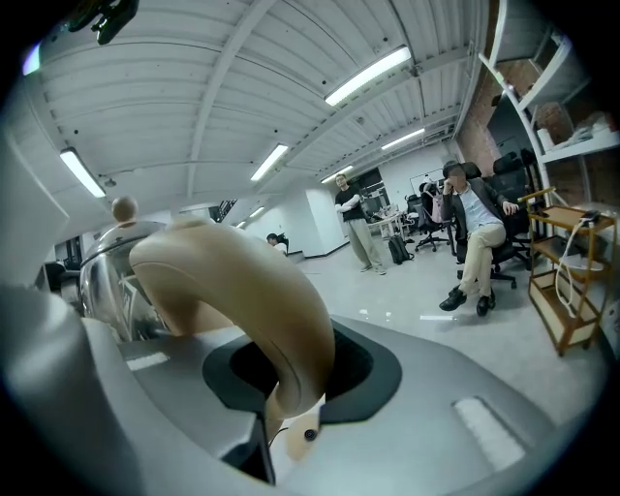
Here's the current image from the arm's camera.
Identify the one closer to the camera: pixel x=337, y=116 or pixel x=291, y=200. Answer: pixel x=337, y=116
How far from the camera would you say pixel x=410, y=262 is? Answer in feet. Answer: 6.9
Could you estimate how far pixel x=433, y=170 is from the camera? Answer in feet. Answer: 10.6
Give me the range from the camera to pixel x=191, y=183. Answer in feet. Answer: 7.9
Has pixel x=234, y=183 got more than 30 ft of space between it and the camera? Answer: No.
